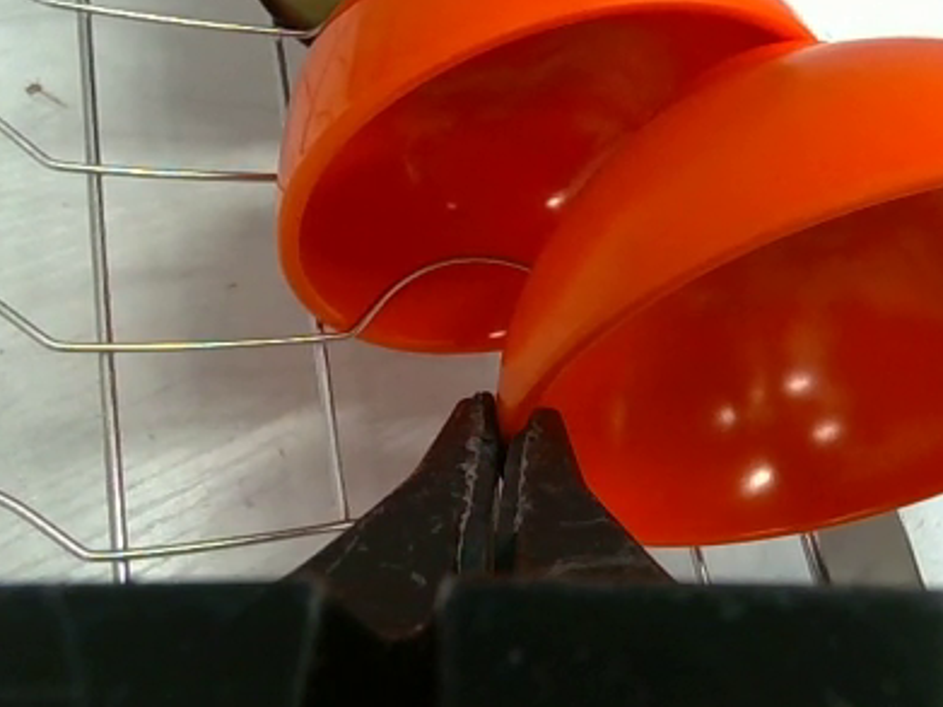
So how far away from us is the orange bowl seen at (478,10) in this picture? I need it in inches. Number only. 5.7
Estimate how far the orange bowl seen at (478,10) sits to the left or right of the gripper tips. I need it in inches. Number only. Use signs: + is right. -0.2
